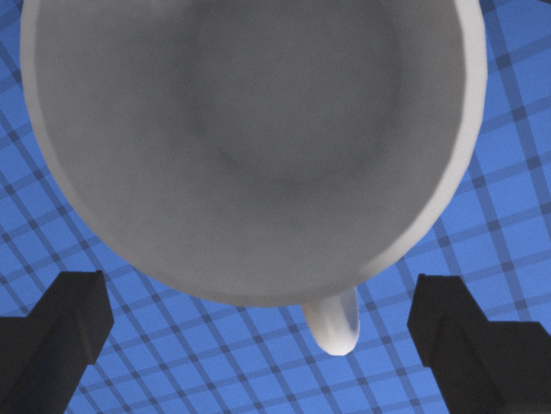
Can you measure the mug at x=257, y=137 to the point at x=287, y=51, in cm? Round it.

3 cm.

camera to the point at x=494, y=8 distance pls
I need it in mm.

133 mm.

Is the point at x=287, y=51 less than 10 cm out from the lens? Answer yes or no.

No.

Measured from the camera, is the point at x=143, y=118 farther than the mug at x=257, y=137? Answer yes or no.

No.

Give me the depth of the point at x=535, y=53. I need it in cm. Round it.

14 cm.

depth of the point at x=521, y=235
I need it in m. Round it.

0.16 m.

